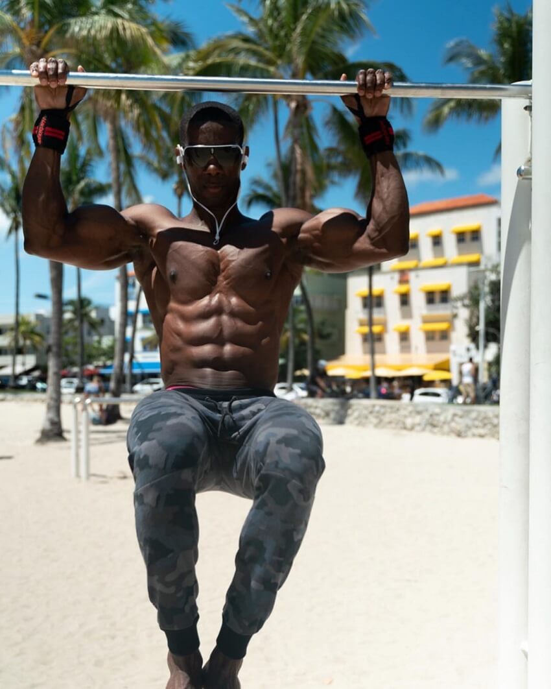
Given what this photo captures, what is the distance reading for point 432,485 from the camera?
36.0ft

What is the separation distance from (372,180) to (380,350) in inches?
1802

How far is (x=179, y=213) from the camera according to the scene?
30.7 meters

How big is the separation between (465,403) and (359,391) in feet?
45.4

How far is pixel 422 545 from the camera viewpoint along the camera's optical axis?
25.1 ft

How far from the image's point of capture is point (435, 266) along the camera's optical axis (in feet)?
146

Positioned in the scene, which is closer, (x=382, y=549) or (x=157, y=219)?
(x=157, y=219)

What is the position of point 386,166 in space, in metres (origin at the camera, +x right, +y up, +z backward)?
(0.38, 0.61, -2.63)

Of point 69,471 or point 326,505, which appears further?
point 69,471

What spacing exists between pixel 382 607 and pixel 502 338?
364 cm

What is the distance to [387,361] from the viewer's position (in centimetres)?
4609

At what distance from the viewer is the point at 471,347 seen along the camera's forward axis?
117 ft

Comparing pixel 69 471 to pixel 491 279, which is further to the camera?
pixel 491 279

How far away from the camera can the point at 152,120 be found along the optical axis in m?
18.1

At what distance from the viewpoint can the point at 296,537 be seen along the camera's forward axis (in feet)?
7.27

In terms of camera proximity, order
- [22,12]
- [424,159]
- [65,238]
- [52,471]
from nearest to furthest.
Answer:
[65,238], [52,471], [22,12], [424,159]

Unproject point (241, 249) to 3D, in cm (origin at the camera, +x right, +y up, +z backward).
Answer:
(-12, 33, -266)

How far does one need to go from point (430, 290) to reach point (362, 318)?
581cm

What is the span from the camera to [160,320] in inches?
107

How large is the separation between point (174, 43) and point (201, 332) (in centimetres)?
2388

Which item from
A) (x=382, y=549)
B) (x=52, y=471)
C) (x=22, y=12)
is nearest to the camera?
(x=382, y=549)

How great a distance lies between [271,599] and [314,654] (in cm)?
297

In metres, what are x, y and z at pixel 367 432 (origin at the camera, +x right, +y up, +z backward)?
(2.18, -2.08, -18.00)
